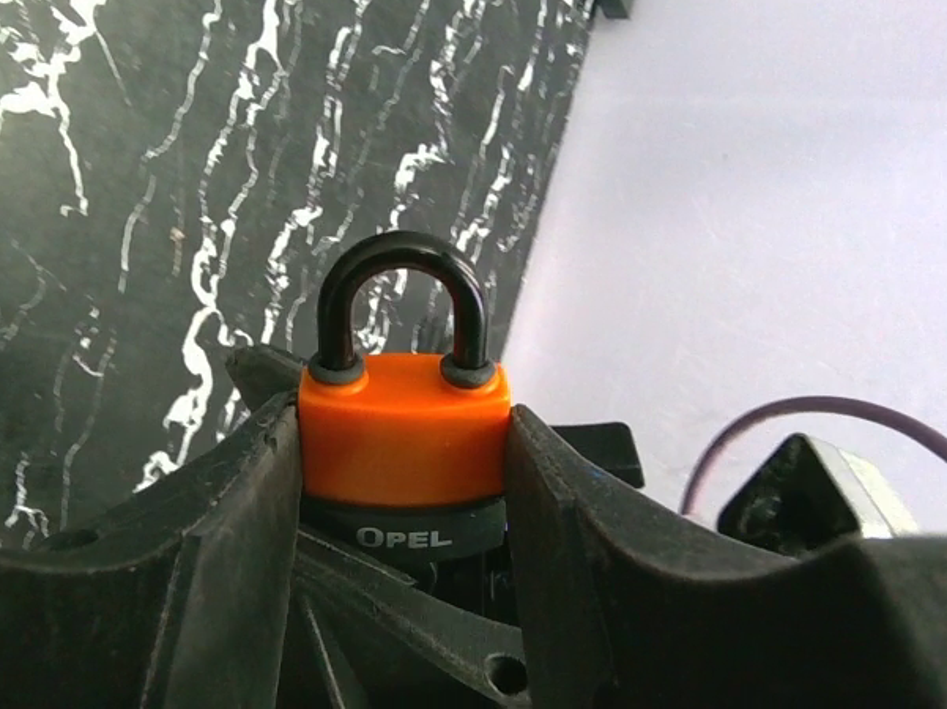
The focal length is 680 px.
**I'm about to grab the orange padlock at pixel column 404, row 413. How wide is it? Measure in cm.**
4 cm.

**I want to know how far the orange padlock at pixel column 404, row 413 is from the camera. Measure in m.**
0.13 m.

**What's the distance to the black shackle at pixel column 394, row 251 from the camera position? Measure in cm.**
12 cm.

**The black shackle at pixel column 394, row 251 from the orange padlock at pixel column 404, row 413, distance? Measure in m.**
0.03 m.

